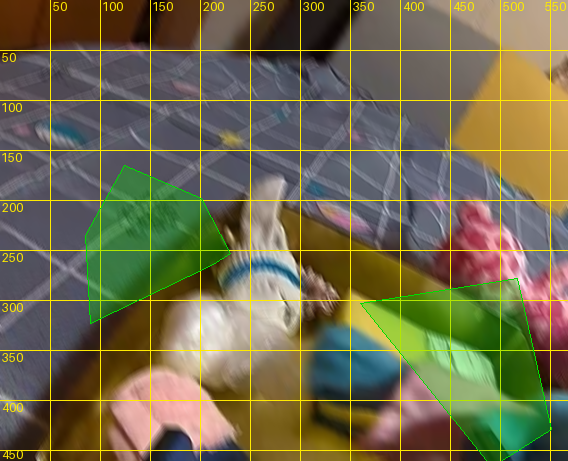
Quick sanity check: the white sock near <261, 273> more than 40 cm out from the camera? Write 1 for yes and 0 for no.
0
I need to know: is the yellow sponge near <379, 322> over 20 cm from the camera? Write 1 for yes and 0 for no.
1
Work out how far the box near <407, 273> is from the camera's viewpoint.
34.6 cm.
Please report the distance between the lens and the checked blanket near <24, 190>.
31.4 cm.
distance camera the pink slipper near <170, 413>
16.5 cm.
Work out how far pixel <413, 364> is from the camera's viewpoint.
15.7 cm.
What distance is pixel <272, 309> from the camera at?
26.5 cm.
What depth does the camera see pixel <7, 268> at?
24.4 cm.
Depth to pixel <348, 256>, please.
35.3 cm.
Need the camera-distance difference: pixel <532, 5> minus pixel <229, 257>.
75.8 cm.
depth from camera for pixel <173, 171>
42.7 cm.
